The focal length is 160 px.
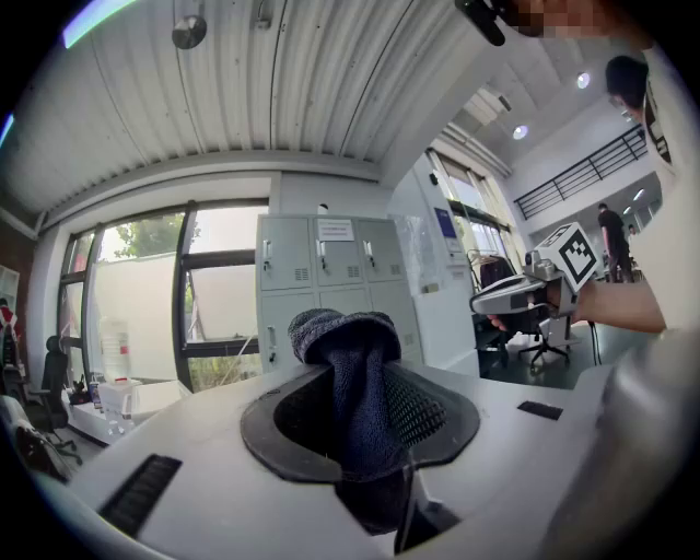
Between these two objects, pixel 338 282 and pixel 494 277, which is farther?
pixel 494 277

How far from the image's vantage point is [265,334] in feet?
2.38

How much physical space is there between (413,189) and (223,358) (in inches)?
116.79

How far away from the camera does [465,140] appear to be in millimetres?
3147

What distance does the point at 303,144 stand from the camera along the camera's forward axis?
1.41 meters

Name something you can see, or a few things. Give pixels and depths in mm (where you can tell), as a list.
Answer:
- cloth [341, 338]
- lockers [329, 275]: 910 mm

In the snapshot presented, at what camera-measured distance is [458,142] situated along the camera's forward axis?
322.2cm

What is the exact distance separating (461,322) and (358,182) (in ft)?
5.82

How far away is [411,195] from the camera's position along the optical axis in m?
2.01

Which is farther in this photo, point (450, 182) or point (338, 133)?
point (450, 182)

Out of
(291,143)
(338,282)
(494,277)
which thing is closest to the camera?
(338,282)

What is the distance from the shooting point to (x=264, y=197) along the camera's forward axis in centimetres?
165.3

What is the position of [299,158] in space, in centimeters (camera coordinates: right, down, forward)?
(-56.2, -124.8, 143.1)

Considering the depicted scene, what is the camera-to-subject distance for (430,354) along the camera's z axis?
3.141 feet

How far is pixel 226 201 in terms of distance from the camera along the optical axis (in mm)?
1507

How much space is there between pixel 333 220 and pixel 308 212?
1.992 feet

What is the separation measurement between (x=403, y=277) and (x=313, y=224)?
663 mm

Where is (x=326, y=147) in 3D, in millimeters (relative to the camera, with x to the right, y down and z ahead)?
(-295, -1425, 1491)
